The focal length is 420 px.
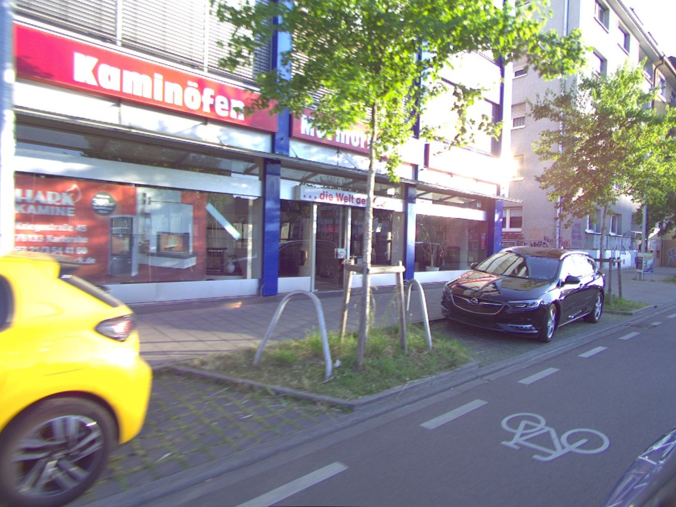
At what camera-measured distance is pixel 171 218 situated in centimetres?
811

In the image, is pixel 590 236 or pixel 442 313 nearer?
pixel 442 313

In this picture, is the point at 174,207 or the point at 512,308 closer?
the point at 512,308

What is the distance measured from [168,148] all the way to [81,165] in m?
1.97

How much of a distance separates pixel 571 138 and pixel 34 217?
39.4 feet

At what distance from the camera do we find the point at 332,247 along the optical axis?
15.2 meters

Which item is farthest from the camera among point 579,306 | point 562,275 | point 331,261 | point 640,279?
point 640,279

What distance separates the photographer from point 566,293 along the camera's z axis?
24.7 ft

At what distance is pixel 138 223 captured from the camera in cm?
766

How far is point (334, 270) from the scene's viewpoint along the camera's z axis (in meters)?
15.2

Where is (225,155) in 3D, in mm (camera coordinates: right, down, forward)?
(-2575, -2152, 9420)

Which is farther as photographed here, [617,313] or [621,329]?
[617,313]

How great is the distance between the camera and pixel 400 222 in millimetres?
13147

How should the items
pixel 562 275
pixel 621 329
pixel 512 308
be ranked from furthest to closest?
pixel 621 329, pixel 562 275, pixel 512 308

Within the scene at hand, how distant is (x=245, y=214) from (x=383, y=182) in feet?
15.2

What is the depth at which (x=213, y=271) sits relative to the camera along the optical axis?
10.6m

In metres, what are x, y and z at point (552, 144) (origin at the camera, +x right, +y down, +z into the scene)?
(6.21, -3.06, 12.55)

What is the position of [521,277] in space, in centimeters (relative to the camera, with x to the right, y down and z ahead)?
(326, 40, 768)

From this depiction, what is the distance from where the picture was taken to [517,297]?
22.6ft

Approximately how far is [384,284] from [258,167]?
5092 millimetres

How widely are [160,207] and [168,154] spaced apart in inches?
67.9

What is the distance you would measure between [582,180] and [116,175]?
10.9 m

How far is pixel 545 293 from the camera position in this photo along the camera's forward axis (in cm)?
689
